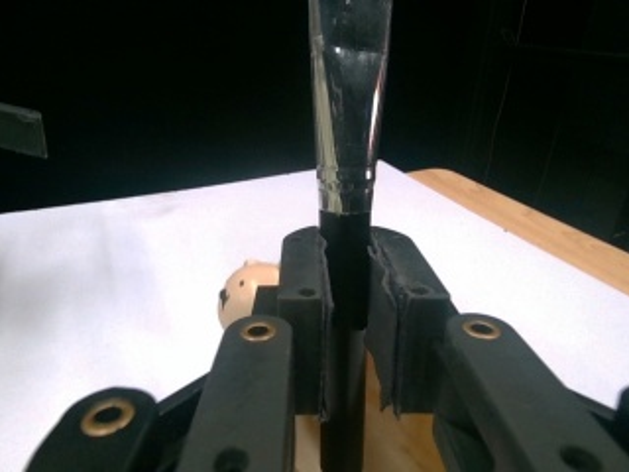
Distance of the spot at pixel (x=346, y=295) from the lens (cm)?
9.4 centimeters
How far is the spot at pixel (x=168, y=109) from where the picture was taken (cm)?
68.9 centimeters
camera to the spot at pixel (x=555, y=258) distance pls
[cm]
33.7 centimeters
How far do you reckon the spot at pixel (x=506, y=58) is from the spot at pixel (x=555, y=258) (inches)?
42.1 inches
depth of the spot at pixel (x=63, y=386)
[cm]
21.3 centimeters
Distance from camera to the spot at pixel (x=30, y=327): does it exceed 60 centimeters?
no
